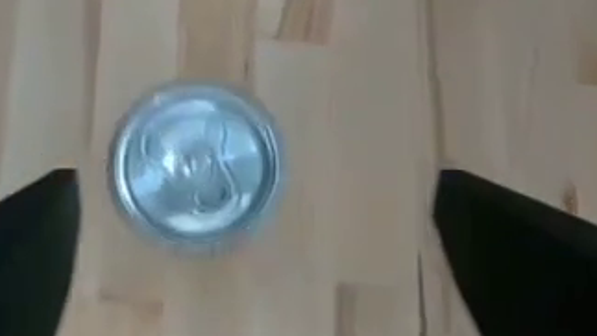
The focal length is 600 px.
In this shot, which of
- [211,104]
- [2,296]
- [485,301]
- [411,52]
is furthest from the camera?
[411,52]

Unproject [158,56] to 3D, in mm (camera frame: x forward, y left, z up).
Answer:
(318, 77, 61)

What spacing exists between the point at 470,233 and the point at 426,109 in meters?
0.245

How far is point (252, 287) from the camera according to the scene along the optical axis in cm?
31.6

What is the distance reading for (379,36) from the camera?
339mm

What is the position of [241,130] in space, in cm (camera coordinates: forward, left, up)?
(20.1, 1.9, 1.3)

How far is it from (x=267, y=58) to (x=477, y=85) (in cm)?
11.8

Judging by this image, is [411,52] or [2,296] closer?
[2,296]

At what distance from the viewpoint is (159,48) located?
1.046 feet

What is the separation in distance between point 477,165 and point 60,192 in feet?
0.932

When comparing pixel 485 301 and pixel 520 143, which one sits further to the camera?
pixel 520 143

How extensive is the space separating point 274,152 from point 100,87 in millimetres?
152

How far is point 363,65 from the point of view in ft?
1.102

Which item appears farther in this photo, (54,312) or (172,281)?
(172,281)

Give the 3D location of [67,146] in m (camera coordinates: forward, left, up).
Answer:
(0.306, 0.122, 0.011)

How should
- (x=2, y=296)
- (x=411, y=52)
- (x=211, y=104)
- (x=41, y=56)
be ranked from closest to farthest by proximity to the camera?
1. (x=2, y=296)
2. (x=211, y=104)
3. (x=41, y=56)
4. (x=411, y=52)

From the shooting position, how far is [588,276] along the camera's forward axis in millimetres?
76

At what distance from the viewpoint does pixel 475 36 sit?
34.8 centimetres

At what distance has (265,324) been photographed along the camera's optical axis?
12.41 inches

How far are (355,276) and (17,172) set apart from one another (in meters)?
0.184

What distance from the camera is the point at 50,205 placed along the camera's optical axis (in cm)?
8.4

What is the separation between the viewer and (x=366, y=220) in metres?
0.328

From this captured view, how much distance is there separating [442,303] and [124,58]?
21.1 cm
